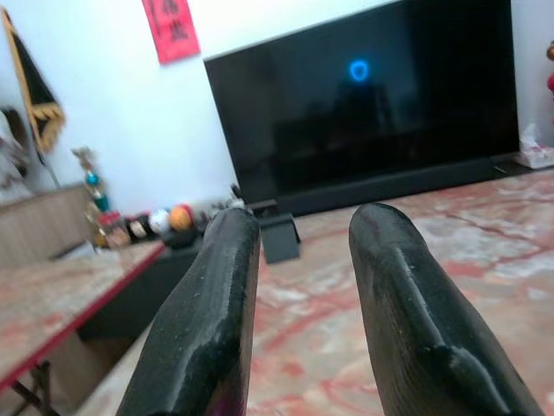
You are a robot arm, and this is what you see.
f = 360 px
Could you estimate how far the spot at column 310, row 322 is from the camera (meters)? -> I'd say 0.426 meters.
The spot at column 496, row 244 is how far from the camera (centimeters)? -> It's roughly 47.3 centimeters from the lens.
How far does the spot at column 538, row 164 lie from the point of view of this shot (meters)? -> It's 1.114 meters away.
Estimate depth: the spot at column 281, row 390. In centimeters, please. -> Roughly 33.6 centimeters.
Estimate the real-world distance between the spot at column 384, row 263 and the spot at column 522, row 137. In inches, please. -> Looks like 53.1 inches.
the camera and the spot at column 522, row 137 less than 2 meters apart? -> yes
